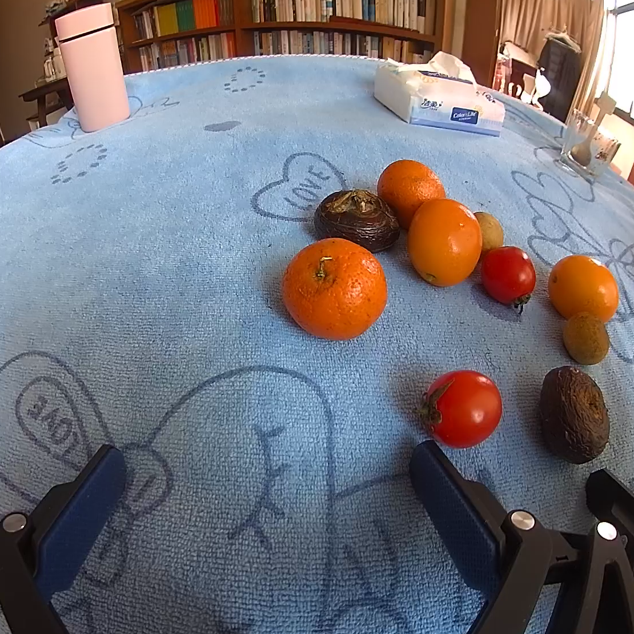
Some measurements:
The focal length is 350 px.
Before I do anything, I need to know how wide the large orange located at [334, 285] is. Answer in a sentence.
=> To fit around the large orange located at [334, 285], the fingers should spread 36mm.
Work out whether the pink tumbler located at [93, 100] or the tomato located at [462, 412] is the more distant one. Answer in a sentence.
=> Of the pink tumbler located at [93, 100] and the tomato located at [462, 412], the camera is farther from the pink tumbler.
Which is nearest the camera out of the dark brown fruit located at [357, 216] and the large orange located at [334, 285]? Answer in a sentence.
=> Of the dark brown fruit located at [357, 216] and the large orange located at [334, 285], nearest the camera position is the large orange.
